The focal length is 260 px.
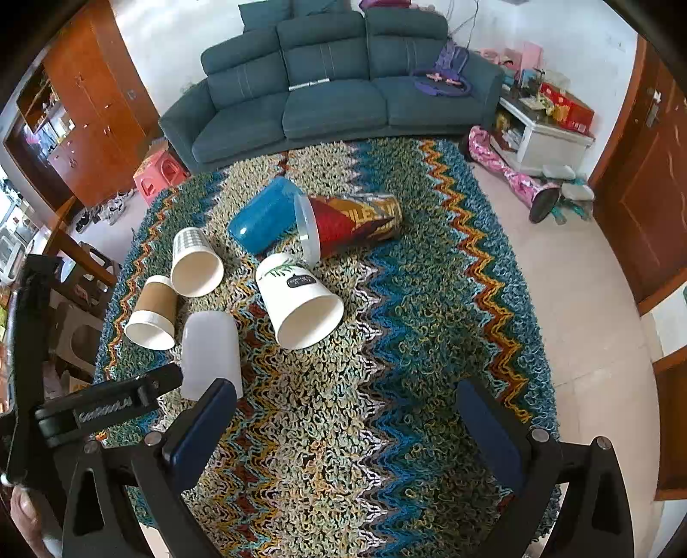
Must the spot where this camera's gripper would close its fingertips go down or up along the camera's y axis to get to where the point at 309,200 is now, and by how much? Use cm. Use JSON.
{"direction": "up", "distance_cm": 14.4}

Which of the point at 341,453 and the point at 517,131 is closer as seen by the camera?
the point at 341,453

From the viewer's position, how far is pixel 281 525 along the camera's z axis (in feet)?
0.627

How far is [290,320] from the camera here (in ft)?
0.780

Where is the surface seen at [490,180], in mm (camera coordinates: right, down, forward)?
(812, -694, 1229)

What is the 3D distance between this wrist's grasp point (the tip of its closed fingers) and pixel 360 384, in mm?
130

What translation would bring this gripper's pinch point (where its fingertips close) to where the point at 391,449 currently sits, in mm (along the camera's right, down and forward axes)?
(40, 102, 92)

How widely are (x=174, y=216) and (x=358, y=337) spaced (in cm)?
41.7

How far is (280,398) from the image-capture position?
0.252 m

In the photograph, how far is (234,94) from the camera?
1289 mm

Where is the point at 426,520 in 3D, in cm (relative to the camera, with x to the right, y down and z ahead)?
(7.5, 20.7, 18.1)

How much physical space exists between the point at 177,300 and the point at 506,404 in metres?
0.432

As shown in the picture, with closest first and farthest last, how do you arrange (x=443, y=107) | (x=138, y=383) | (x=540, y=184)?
(x=138, y=383), (x=540, y=184), (x=443, y=107)

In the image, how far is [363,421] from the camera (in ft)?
0.773

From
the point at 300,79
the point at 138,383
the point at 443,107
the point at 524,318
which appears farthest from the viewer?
the point at 300,79

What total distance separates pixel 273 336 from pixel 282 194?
173 mm

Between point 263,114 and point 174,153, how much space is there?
82.1 cm

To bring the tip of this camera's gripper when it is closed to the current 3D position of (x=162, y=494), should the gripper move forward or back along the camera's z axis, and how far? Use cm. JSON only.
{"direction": "back", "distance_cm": 8.8}

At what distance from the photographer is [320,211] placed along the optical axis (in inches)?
10.06

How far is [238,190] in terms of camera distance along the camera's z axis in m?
0.411

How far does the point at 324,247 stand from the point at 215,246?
19.6 cm

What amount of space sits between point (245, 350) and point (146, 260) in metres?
0.289

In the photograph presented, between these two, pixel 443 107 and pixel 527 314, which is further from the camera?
pixel 443 107

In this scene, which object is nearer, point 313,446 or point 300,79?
point 313,446

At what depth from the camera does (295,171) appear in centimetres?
41.3

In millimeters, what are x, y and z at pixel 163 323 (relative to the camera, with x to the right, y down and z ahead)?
(-219, 24, 259)

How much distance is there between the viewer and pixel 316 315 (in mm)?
264
